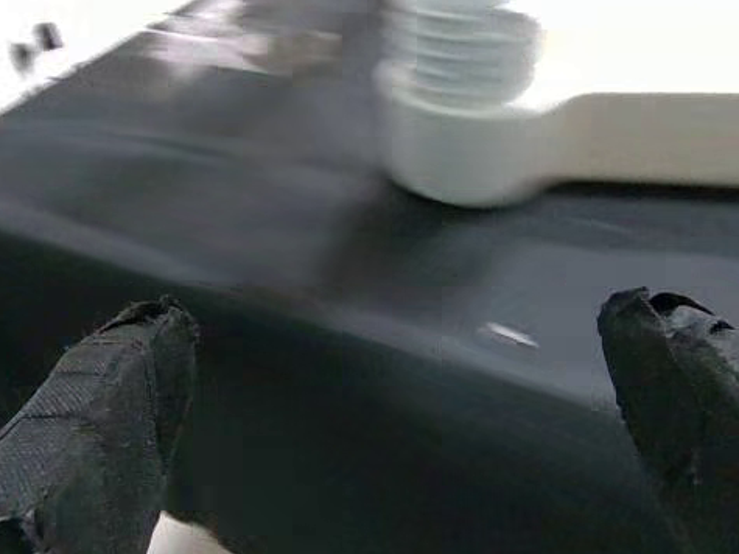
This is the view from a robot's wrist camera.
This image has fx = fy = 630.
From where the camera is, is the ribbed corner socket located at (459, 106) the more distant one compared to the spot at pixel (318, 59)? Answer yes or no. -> No.
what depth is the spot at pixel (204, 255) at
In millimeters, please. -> ~189 mm.
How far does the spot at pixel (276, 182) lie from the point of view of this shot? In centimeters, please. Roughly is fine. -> ~22 cm.
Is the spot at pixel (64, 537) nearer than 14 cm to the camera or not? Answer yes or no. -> Yes.
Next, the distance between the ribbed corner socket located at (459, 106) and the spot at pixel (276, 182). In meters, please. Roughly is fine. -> ~0.07 m.
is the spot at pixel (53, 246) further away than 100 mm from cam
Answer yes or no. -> Yes.
